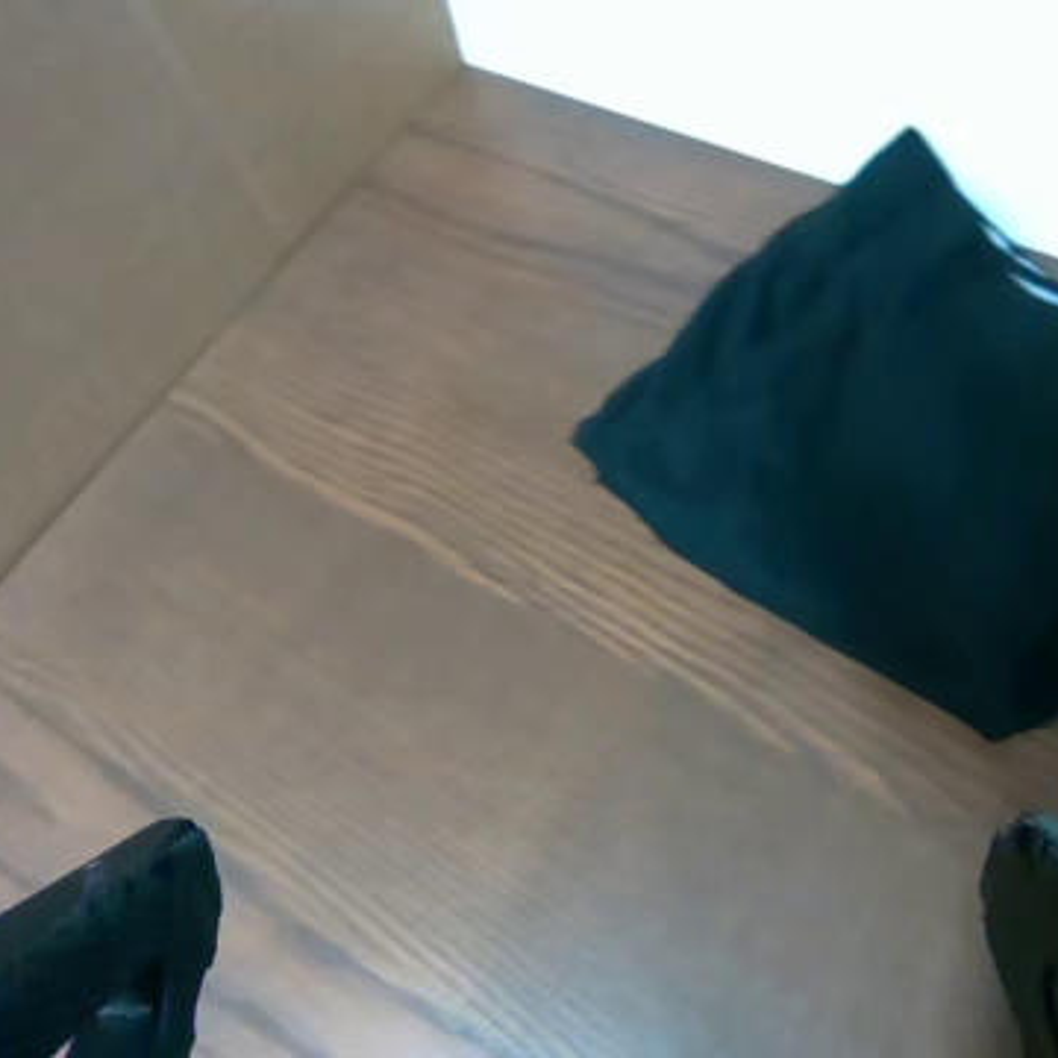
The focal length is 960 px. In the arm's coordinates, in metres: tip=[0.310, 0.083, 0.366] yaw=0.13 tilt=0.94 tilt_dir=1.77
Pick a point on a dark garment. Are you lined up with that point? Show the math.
Dark garment: pixel (906, 445)
Where the gripper would land if lowered vertically: (677, 993)
Offset right in the picture ≈ 0.128 m
Offset up in the picture ≈ 0.261 m
Picture right, in the arm's axes = (cos(yaw), sin(yaw)) = (cos(0.13), sin(0.13)) = (0.992, 0.130)
Picture up, in the arm's axes = (-sin(yaw), cos(yaw)) = (-0.130, 0.992)
Move = offset right · picture right + offset up · picture up = 0.128 · (0.992, 0.130) + 0.261 · (-0.130, 0.992) = (0.093, 0.276) m
Goal = tip + move = (0.310, 0.083) + (0.093, 0.276) = (0.403, 0.359) m
Length of the move = √(0.093² + 0.276²) = 0.291 m
Lined up (within 0.02 m)? 0.291 ≥ 0.02, so no
